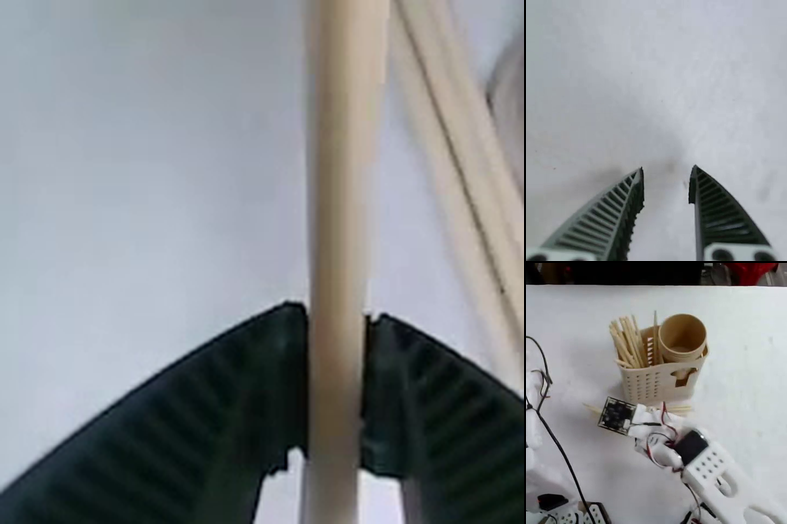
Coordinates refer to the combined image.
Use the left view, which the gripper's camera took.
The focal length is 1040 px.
**What's the distance from my viewpoint to the point at 381,138?
A: 8 in
B: 25 in
C: 15 in**
A: 8 in

**What's the spatial distance between the point at 381,138 and the point at 237,492?
A: 9 in
B: 18 in
C: 5 in**
C: 5 in

**how much further back is the point at 68,124 compared to the point at 195,490
A: 8 in
B: 1 in
C: 4 in
D: 2 in**
C: 4 in

**How far from the camera would you say the point at 441,502 is?
A: 4 in
B: 1 in
C: 2 in**
A: 4 in

